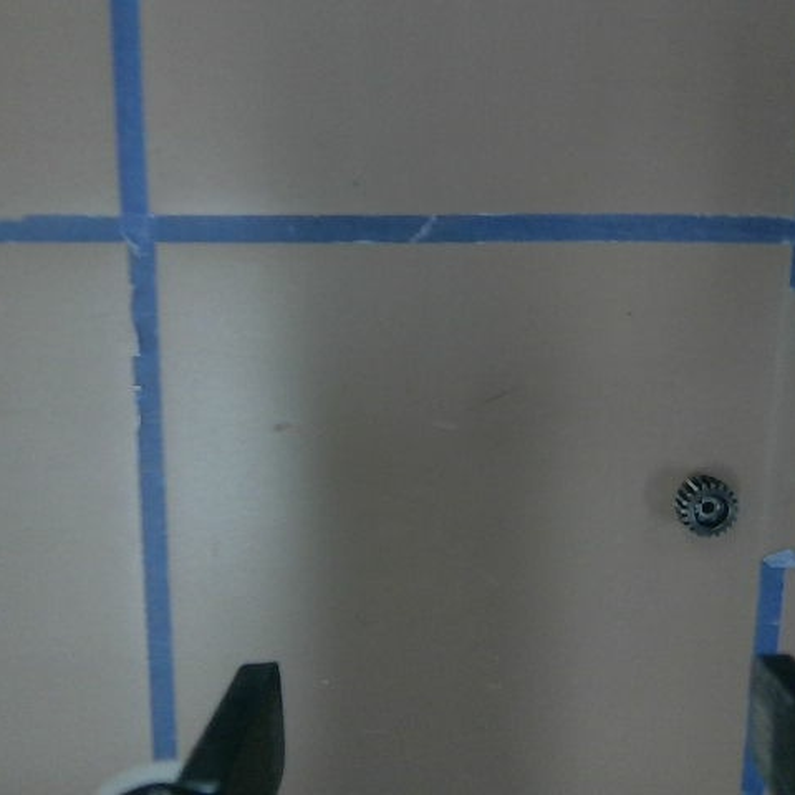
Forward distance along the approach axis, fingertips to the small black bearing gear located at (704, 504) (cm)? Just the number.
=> 13
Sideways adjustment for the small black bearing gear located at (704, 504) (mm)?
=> 85 to the right
